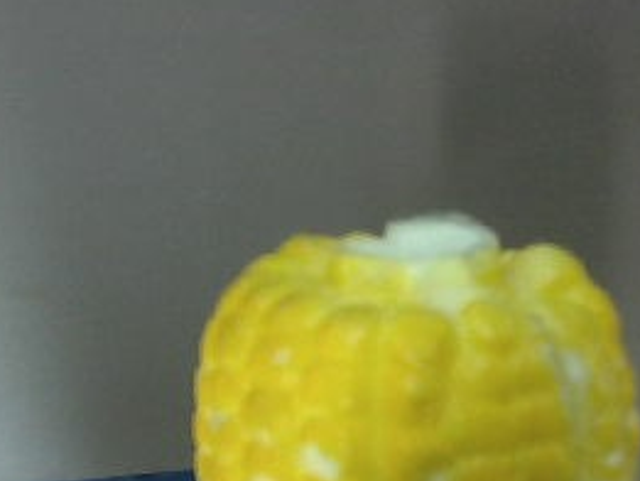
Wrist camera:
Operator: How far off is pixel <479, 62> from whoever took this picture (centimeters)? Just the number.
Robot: 29.3
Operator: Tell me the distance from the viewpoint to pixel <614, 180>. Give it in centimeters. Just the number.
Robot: 30.0
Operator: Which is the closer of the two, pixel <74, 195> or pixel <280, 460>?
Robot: pixel <280, 460>
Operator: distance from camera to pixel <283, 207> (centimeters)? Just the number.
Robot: 29.7
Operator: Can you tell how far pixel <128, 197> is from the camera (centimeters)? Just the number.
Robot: 29.4
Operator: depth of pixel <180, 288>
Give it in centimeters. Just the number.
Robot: 29.8
